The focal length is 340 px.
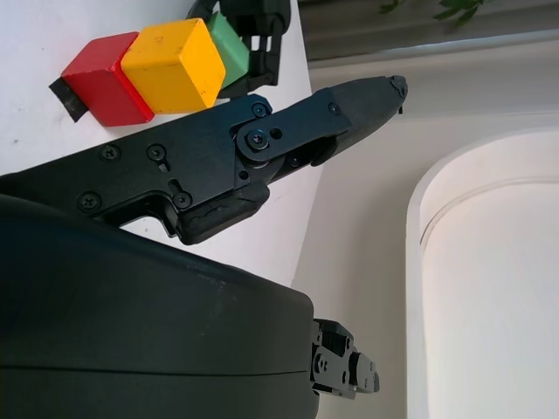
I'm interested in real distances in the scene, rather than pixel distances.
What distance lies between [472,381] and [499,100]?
83.5cm

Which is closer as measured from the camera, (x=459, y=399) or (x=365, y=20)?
(x=459, y=399)

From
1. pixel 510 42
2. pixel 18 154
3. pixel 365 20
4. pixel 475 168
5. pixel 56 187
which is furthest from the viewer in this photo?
pixel 365 20

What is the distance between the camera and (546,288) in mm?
634

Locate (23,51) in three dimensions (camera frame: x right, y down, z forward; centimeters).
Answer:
(-17.3, -10.4, 22.3)

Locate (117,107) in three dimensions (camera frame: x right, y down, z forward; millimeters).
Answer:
(-128, -78, 259)

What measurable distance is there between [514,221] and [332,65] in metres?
1.02

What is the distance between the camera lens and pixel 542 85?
101.6 cm

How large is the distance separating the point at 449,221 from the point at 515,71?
2.191 feet

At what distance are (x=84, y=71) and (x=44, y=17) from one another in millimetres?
46

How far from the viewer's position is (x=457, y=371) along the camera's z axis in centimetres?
57.9

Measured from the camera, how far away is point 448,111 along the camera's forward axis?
41.35 inches

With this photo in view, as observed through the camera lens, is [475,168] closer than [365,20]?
Yes

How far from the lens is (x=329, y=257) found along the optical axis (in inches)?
31.89

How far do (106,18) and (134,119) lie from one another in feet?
0.32

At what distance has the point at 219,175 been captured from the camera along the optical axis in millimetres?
83

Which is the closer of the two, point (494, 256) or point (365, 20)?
point (494, 256)

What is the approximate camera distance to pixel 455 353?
0.60 metres

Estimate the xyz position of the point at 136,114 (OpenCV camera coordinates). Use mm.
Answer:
(-115, -73, 261)

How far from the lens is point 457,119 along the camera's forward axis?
101.8 centimetres

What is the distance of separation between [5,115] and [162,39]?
4.34 inches

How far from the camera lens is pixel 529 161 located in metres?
0.81

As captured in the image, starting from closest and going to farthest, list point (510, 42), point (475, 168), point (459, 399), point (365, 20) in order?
point (459, 399), point (475, 168), point (510, 42), point (365, 20)
